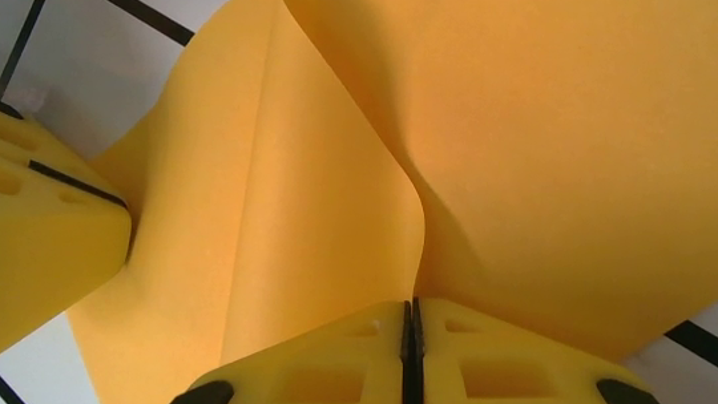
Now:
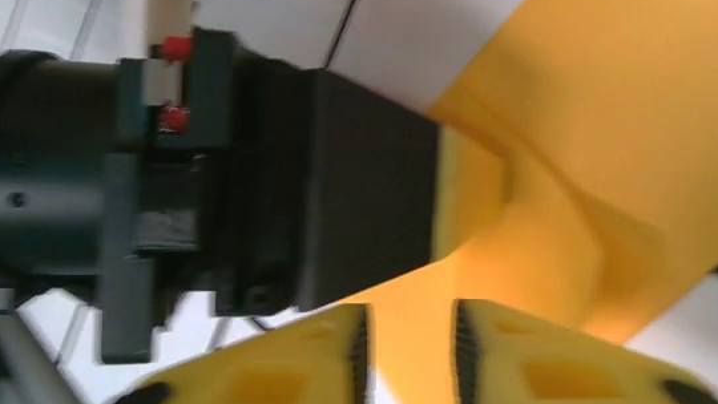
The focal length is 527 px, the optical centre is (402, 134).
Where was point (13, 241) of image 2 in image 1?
out of view
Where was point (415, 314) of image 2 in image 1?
[167, 331]
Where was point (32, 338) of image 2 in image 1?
out of view
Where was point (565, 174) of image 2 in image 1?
[406, 129]
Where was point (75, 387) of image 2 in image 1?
out of view
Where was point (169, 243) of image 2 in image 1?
out of view
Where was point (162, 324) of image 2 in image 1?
moved
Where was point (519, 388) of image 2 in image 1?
on the gripper
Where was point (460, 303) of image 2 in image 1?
on the gripper
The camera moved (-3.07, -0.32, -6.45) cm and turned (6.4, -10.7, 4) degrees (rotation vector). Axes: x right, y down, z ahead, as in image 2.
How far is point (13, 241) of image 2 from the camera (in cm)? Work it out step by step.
Same point in image 1: out of view, so can't triangulate
Estimated depth ≈ 11.7 cm
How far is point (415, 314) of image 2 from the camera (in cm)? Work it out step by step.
Same point in image 1: (167, 331)
Lens distortion: small
Without the rotation = (167, 331) rotated by (-6.4, 10.7, -4) degrees = (284, 399)
Disparity in x = 284 - 415 = -131 px
Pixels from centre = 284 - 402 = -118 px
Depth = (focal length × move right - pixels from centre × move ahead) / disparity = (527 × (-3.07) - (-118) × (-6.45)) / (-131) = (-1617.89 - 761.1) / (-131) = -2378.99 / (-131) = 18.2 cm
